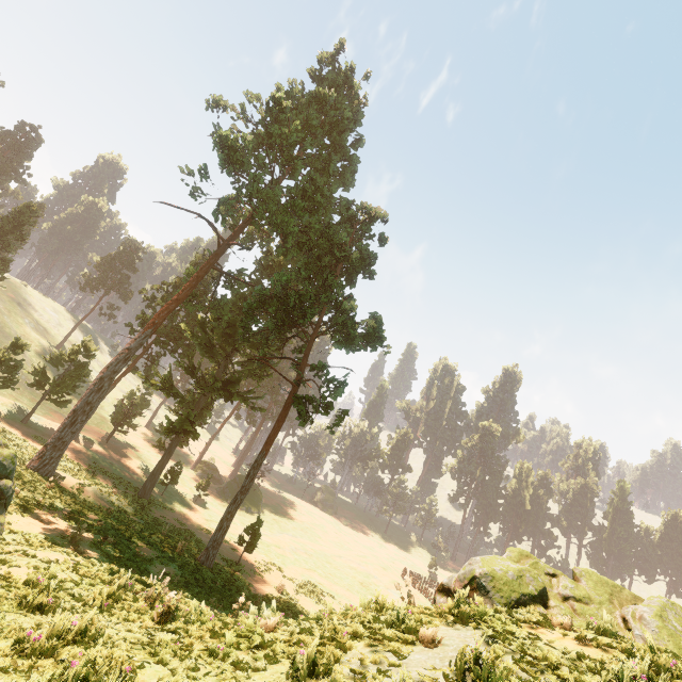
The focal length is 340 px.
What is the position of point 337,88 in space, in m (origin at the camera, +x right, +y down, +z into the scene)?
(-0.33, -22.21, 30.05)

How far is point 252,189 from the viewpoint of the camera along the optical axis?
24938 millimetres

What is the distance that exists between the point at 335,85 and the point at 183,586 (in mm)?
37232

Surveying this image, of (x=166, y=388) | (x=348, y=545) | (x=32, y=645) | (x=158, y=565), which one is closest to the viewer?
(x=32, y=645)

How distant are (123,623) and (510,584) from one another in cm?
885

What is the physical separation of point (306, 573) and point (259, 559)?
6118mm

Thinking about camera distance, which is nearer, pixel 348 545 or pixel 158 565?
pixel 158 565

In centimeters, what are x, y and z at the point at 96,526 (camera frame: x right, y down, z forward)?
(-1201, 913, 1675)

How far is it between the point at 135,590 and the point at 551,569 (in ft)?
41.7

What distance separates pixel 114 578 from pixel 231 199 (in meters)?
21.2

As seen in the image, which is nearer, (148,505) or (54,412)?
(148,505)

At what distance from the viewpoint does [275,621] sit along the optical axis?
7.12m

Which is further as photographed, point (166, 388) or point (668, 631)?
point (166, 388)

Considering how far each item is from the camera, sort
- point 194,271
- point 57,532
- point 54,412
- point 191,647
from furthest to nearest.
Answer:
point 54,412 → point 194,271 → point 57,532 → point 191,647

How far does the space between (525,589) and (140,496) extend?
3239cm

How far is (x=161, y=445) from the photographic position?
1540 inches

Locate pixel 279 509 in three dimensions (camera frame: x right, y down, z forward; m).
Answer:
(-10.62, 29.27, 59.09)

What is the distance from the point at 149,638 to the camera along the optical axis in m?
5.87

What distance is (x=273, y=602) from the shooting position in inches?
332

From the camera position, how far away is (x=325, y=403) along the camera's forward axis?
22.7 meters

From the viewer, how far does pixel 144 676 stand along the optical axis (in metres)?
4.58

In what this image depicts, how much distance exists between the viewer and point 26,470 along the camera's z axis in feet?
64.6

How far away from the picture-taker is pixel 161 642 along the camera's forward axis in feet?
19.1
